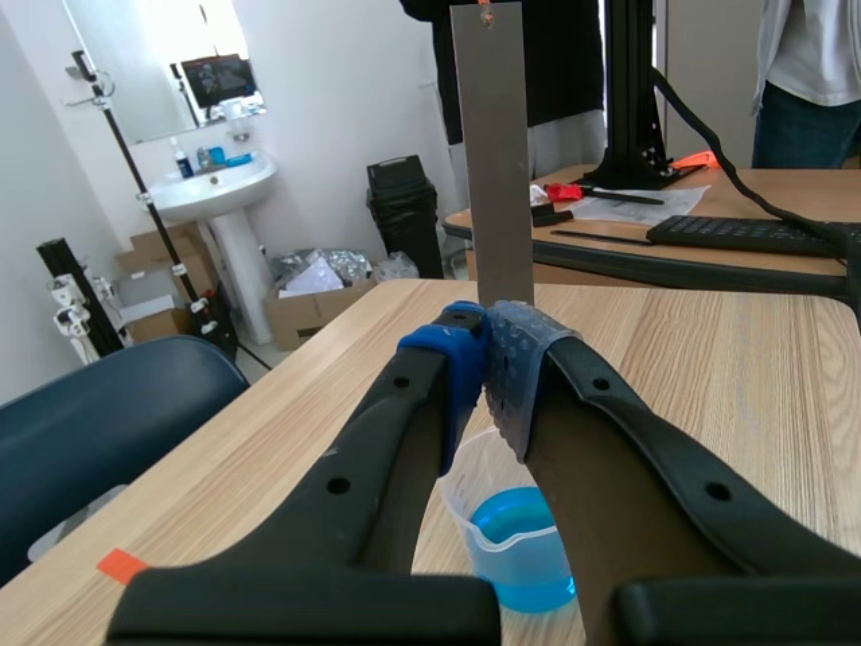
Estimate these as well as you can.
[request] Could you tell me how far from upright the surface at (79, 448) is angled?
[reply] 28°.
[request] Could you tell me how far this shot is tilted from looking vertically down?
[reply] 62°.
